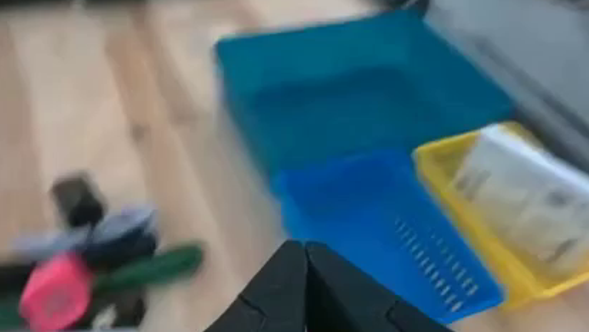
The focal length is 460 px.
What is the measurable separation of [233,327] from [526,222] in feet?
1.285

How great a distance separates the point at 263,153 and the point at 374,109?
0.181 metres

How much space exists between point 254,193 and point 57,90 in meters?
0.258

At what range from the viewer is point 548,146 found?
1.671 feet

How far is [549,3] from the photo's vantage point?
9.417 feet

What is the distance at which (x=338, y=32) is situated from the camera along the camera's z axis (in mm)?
539

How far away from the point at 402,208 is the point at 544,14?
9.343 ft

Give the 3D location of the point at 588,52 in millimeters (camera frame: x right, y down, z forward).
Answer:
(1511, -587, 2508)

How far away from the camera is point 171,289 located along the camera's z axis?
0.351m

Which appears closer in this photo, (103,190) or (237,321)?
(237,321)

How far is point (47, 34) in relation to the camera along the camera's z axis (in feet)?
1.858

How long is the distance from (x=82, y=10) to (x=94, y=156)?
0.940 ft

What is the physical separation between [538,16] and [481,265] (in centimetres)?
285.8

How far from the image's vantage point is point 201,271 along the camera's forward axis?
365 millimetres

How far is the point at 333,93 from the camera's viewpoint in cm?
55.0

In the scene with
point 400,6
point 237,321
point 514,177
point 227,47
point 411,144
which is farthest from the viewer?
point 400,6

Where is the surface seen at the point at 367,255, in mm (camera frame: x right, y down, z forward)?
(60, 76, 394)

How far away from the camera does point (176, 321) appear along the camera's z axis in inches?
13.16

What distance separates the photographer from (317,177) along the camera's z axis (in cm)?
38.4

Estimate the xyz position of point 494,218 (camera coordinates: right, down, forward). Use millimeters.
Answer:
(175, 47, 419)

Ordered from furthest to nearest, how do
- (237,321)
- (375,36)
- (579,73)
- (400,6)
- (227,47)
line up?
1. (579,73)
2. (400,6)
3. (375,36)
4. (227,47)
5. (237,321)

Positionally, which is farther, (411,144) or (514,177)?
(411,144)

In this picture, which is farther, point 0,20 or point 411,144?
point 0,20
